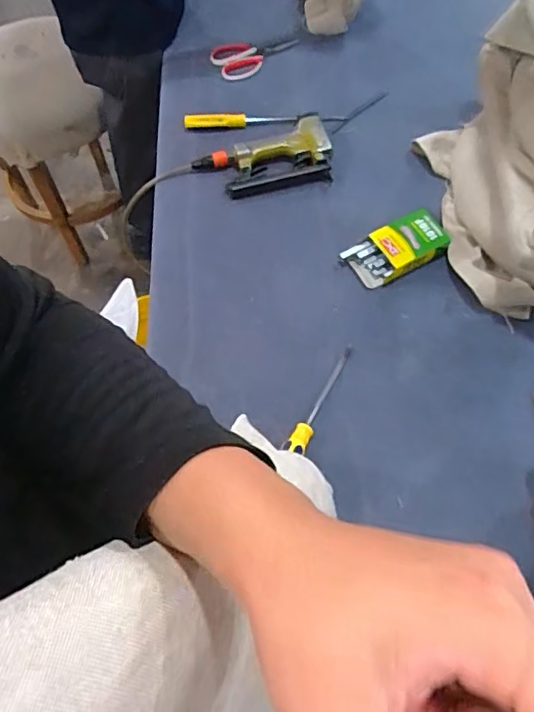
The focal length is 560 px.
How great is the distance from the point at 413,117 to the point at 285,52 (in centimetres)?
30.0

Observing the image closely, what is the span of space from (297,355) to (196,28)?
2.802 feet

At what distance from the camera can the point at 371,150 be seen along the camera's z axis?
0.975 meters

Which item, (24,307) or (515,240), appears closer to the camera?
(24,307)

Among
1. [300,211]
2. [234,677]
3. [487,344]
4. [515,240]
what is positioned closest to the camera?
[234,677]

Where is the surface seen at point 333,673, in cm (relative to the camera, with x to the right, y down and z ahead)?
(2.0, 9.5, 18.2)

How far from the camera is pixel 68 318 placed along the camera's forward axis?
0.370 meters

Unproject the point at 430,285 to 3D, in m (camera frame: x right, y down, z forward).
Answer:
(0.251, -0.112, 0.850)

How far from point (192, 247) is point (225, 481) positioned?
0.676 m

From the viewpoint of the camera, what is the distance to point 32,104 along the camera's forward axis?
1356 mm

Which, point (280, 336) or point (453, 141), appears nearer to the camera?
point (280, 336)

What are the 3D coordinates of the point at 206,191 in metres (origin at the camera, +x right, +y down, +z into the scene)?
(-0.105, -0.290, 0.944)

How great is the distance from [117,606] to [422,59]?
119.3 centimetres

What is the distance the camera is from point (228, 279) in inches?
34.16

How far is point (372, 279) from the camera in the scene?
0.865 meters

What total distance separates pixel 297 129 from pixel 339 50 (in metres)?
0.255

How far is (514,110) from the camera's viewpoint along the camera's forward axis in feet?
2.511

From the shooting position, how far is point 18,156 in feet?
4.313

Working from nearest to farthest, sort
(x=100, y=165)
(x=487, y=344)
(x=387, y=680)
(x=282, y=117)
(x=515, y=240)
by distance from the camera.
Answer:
(x=387, y=680) < (x=515, y=240) < (x=487, y=344) < (x=282, y=117) < (x=100, y=165)

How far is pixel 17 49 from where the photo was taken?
139.5 centimetres

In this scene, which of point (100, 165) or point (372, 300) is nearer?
point (372, 300)

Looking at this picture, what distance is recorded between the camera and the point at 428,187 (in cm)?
92.5

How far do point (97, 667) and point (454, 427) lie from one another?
2.164 ft
